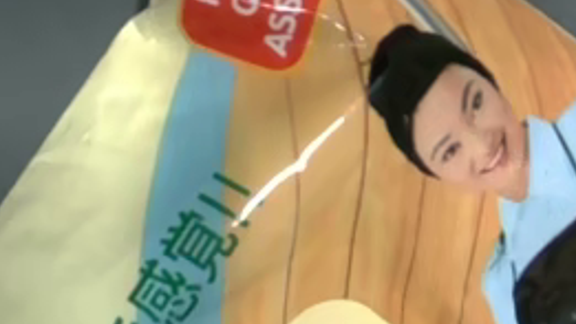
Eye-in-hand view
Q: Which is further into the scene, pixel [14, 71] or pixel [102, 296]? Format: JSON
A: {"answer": "pixel [14, 71]"}
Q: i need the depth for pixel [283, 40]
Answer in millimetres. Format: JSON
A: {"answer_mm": 99}
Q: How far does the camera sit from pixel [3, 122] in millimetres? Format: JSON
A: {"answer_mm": 108}
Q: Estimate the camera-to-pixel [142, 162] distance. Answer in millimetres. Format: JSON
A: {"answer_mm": 92}
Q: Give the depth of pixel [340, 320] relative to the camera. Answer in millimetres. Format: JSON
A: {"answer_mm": 98}
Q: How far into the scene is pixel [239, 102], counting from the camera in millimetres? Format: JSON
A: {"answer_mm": 97}
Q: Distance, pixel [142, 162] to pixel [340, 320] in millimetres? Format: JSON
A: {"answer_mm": 33}
